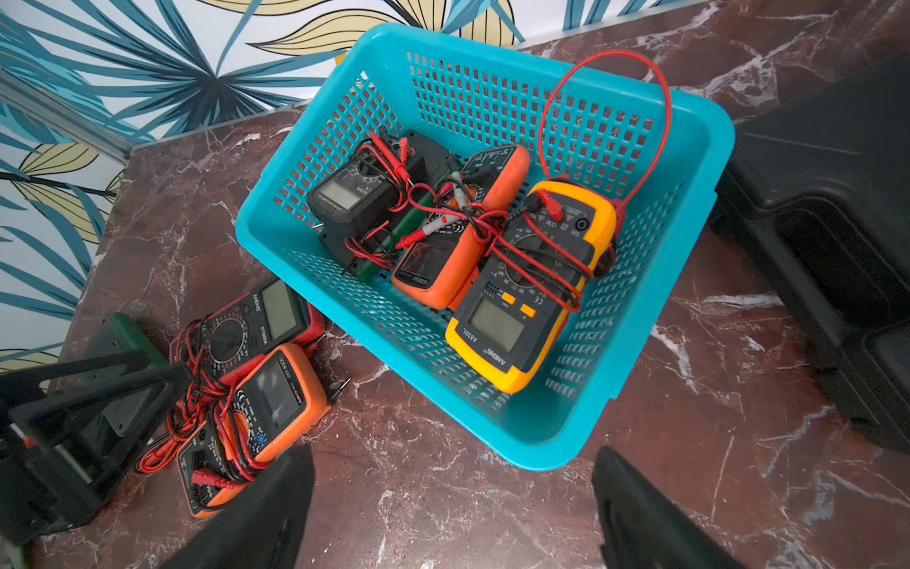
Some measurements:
I need to move sideways to line up with the orange multimeter seen at x=281, y=394, and the move is 7in left.
From the end effector fingertips to the yellow multimeter seen at x=518, y=316 it is 6in.
The lateral shift required before the jaws line up with the red-edged multimeter seen at x=257, y=321 is 9in left.
To land the fingertips on the teal basket seen at x=345, y=128, translate the gripper 5in left, 3in up and 13in forward.
Depth-wise, along the approach, the orange multimeter seen at x=281, y=394 lies in front of the fingers by 7in.
